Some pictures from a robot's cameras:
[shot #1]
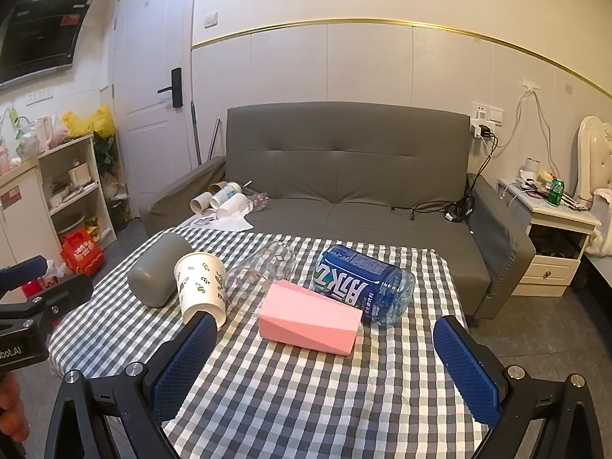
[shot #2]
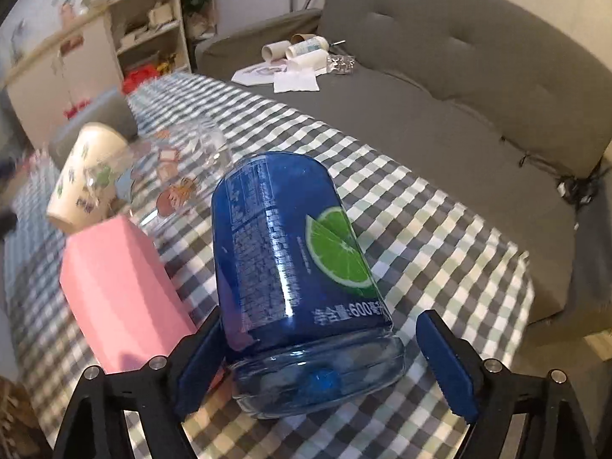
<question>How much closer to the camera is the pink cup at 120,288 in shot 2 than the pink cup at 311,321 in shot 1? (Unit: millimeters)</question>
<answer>158 millimeters.</answer>
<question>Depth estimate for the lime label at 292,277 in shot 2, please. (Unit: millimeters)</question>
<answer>82 millimeters.</answer>
